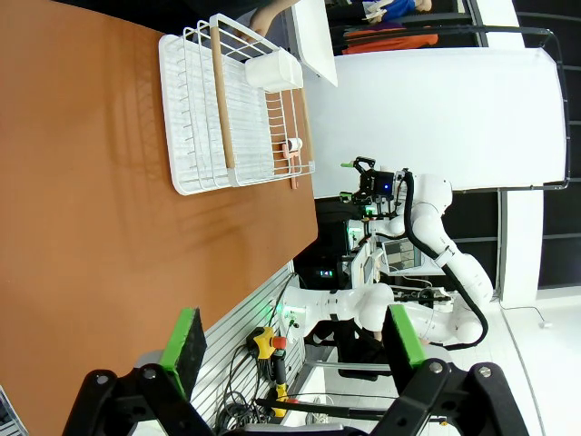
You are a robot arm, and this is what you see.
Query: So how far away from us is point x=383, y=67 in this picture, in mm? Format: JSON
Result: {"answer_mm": 1820}
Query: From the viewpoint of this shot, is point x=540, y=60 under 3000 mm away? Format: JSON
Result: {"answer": true}
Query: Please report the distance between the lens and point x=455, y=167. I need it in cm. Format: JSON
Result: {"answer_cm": 187.5}
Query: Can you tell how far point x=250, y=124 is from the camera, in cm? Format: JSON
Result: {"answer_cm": 82.0}
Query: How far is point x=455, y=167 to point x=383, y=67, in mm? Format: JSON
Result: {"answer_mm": 766}
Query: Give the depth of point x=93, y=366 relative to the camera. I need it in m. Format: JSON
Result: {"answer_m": 0.364}
